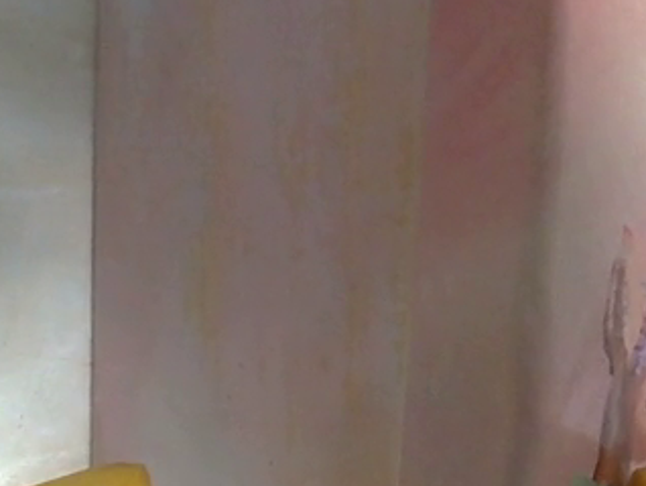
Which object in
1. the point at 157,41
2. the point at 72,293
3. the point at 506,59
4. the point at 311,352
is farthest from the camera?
the point at 72,293

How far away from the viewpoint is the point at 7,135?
12.2 cm

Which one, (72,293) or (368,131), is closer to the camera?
(368,131)

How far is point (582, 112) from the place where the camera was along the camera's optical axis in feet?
0.231

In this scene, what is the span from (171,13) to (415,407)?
0.062 metres

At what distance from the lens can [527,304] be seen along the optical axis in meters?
0.071

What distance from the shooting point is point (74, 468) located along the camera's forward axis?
5.48 inches

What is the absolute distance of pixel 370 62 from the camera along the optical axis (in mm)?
80

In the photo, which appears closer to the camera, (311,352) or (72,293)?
(311,352)

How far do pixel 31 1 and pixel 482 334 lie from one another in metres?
0.087

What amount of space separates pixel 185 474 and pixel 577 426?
0.058 meters

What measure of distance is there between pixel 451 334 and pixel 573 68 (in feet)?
0.088

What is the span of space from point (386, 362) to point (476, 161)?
0.076ft

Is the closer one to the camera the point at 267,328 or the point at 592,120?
the point at 592,120

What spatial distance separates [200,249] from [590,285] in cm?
5.2

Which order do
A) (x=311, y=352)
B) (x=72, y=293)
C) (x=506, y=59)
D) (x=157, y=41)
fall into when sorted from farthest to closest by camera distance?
(x=72, y=293)
(x=157, y=41)
(x=311, y=352)
(x=506, y=59)

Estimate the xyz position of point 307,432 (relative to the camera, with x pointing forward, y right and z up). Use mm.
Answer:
(93, -2, -22)

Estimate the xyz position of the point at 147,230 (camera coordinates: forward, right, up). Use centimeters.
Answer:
(11.8, -2.5, 0.2)

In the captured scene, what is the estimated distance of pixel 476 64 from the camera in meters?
0.071

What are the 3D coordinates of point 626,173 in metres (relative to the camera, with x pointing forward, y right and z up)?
(0.078, 0.030, 0.007)

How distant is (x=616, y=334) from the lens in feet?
0.267

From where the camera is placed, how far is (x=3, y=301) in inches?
4.95

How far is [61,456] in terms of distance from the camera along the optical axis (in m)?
0.137
